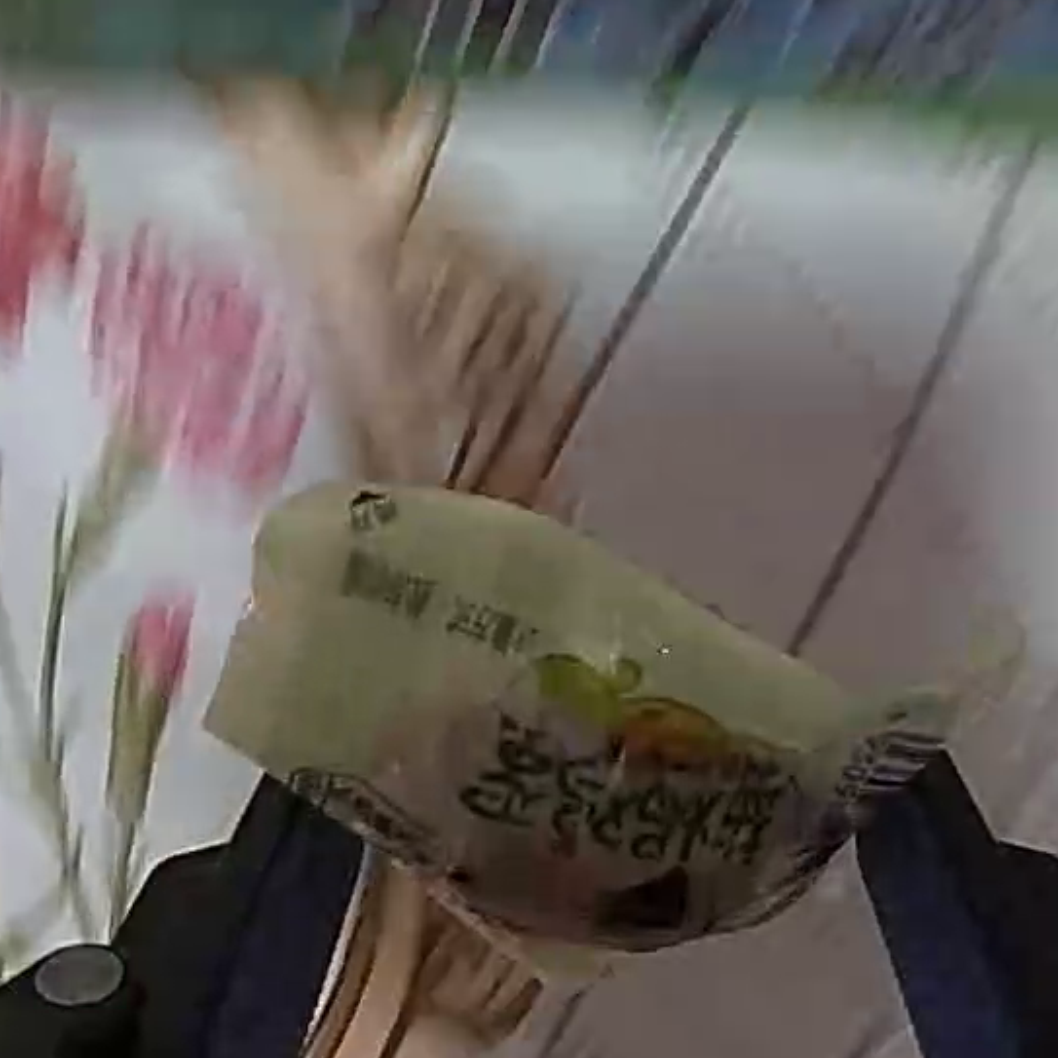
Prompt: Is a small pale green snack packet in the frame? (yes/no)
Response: Yes

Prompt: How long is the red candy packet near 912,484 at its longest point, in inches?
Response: Not found

